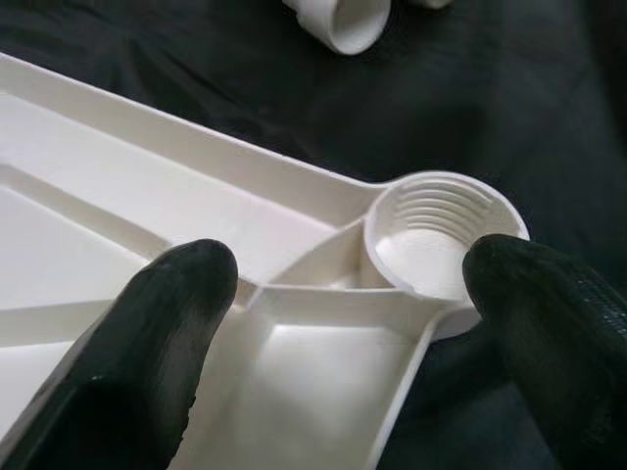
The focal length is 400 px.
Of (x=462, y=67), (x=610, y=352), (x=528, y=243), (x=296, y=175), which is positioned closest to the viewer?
(x=610, y=352)

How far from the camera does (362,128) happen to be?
0.671 ft

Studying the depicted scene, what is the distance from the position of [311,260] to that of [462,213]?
6.2 cm

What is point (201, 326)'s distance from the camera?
0.261 feet

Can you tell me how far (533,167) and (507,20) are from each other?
0.429 ft

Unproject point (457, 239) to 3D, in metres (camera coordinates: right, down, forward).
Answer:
(0.055, 0.002, 0.158)

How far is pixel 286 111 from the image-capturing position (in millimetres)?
216

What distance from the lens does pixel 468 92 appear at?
0.709ft

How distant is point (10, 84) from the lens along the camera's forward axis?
24.7cm

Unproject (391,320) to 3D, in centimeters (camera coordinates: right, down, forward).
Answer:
(2.4, 2.8, 12.9)

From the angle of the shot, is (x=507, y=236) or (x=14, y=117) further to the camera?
(x=14, y=117)

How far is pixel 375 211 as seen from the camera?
148 millimetres

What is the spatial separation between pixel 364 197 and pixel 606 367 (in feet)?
0.361

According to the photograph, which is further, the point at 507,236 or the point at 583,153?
the point at 583,153

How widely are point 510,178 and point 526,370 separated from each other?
121 mm

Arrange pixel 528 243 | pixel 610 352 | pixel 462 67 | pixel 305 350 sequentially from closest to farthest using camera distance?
1. pixel 610 352
2. pixel 528 243
3. pixel 305 350
4. pixel 462 67

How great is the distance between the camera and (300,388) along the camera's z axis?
0.416ft

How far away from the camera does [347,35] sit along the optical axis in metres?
0.246

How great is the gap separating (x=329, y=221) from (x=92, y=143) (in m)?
0.141

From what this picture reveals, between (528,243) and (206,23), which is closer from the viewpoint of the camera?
(528,243)

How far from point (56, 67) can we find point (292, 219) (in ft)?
0.651

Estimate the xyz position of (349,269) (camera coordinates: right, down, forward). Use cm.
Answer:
(1.2, 1.4, 15.4)

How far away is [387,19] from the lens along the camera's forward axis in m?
0.263
